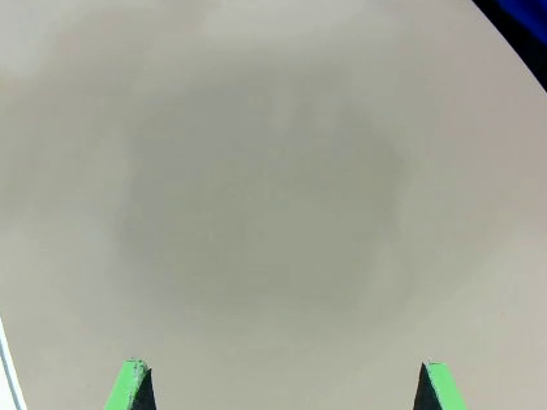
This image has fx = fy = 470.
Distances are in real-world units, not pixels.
As the crow flies, pixel <103, 169> to pixel <164, 339> is 0.161 m.
Pixel <393, 194> sits 0.403 m from the camera.
The distance from pixel <198, 41> to pixel <481, 383> is 0.419 m.
The scene depth at pixel <164, 339> is 0.342 m.
